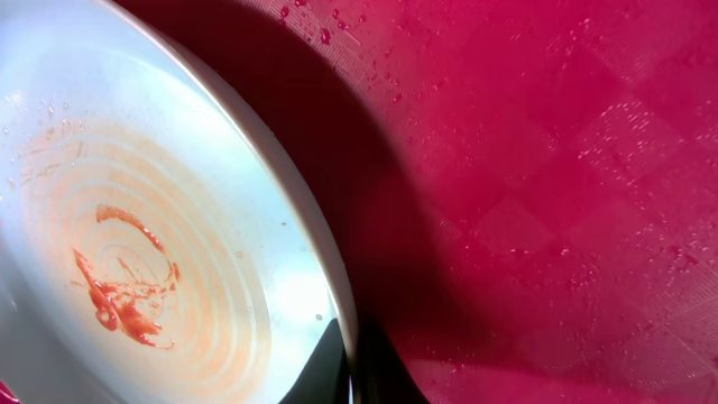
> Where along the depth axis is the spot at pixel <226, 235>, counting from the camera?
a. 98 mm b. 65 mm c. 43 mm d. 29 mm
a
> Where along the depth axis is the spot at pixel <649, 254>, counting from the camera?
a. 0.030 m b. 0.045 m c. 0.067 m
c
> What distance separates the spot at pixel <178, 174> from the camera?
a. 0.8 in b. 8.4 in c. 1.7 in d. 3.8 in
d
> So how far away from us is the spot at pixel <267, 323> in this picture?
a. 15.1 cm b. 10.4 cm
b
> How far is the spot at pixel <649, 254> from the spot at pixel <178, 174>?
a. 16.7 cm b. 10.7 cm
b
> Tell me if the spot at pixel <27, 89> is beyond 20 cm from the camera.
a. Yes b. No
b
